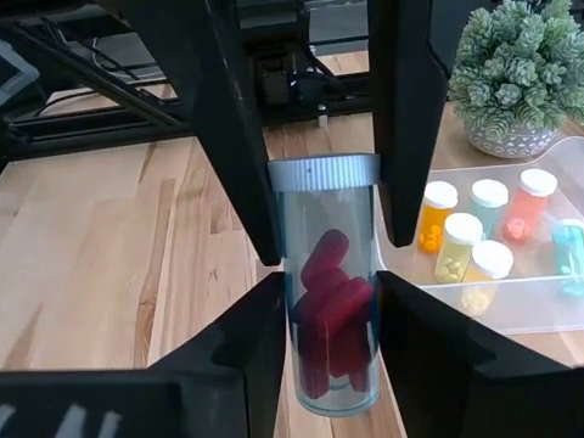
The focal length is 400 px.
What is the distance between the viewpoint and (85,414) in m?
0.036

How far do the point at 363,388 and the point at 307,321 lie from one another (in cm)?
2.2

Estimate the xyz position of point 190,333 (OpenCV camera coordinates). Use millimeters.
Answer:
(-80, 91, 312)

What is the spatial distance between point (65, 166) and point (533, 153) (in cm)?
54.0

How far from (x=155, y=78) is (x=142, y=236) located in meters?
0.330

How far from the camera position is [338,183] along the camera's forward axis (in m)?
0.084

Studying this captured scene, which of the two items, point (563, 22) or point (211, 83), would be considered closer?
point (211, 83)

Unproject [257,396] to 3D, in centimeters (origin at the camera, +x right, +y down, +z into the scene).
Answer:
(-0.6, 2.9, 6.6)

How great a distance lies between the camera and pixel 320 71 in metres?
0.527

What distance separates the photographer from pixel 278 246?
0.095 meters

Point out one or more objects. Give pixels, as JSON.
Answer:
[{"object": "clear bin", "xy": [534, 305]}, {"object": "clear medicine bottle", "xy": [326, 305]}]

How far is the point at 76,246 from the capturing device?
1.282 ft

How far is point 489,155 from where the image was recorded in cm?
42.6

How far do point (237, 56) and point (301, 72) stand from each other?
0.447 metres

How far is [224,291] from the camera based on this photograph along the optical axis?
33.8 cm

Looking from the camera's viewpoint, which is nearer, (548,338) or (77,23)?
(548,338)

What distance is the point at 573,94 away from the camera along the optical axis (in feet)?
1.117

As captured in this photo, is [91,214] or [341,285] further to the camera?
[91,214]
